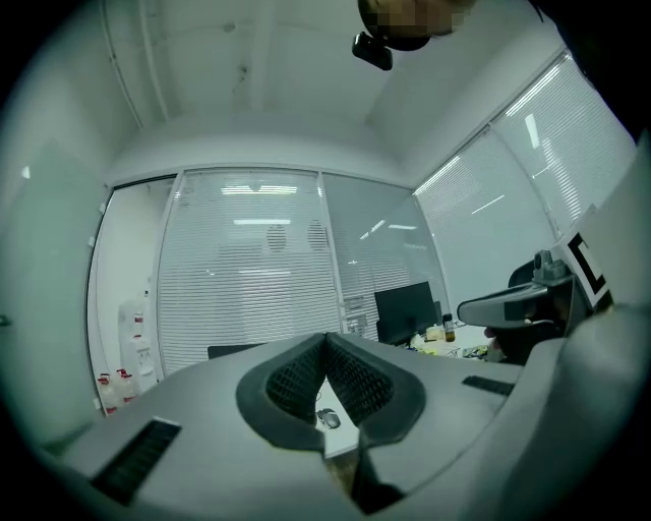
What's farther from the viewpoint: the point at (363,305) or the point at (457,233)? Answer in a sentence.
The point at (457,233) is the farther one.
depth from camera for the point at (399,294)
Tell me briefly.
Estimated at 114.0 cm.
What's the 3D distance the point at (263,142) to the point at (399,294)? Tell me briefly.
~197.0 cm
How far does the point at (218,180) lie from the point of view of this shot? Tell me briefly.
Roughly 112.3 cm.
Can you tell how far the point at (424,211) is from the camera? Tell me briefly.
Roughly 180.8 cm from the viewpoint.
